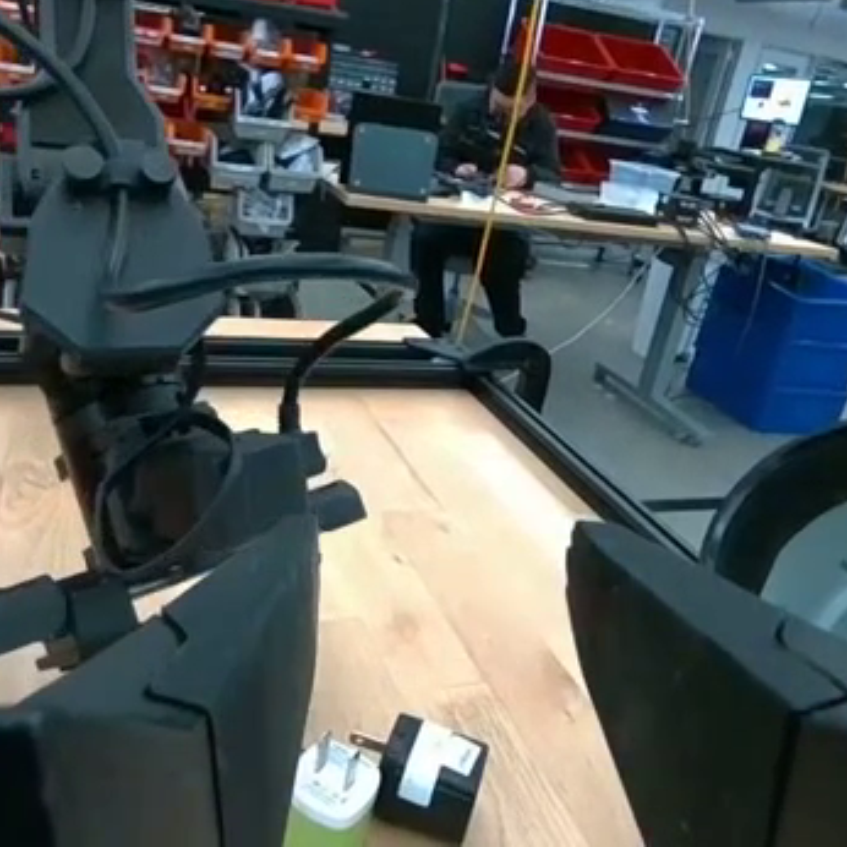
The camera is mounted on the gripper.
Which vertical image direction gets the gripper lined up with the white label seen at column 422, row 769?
Down.

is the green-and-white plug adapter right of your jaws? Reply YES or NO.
NO.

